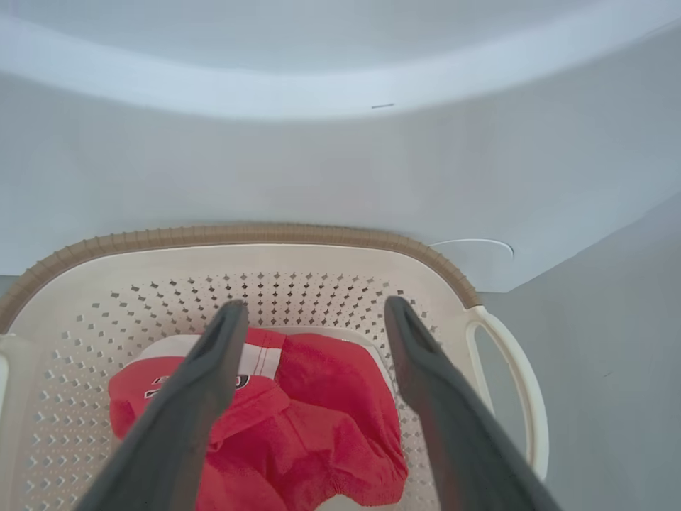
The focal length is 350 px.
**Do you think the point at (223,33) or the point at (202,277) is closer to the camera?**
point at (223,33)

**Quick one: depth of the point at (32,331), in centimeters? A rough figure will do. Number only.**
18

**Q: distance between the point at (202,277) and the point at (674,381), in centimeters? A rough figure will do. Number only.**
57

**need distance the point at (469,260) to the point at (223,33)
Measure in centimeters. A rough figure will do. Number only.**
24

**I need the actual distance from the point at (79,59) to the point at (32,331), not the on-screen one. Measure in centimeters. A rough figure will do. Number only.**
14

